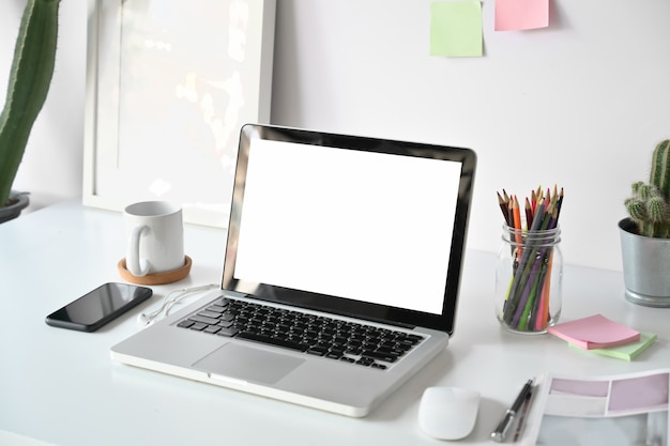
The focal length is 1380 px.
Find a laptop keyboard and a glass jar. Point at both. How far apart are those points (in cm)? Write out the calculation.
Laptop keyboard: at (302, 332), depth ≈ 151.6 cm
Glass jar: at (529, 279), depth ≈ 155.8 cm
Gap across the image ≈ 26.1 cm
Depth gap = 155.8 − 151.6 = 4.2 cm
Distance = √(gap across the image² + depth gap²) = √(26.1² + 4.2²) = 26.4 cm
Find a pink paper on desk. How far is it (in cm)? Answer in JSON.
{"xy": [594, 333], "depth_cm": 154.9}
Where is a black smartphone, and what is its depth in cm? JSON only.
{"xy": [99, 307], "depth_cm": 159.0}
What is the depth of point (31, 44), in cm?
187.6
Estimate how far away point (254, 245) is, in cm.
163.1
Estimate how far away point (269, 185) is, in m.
1.634
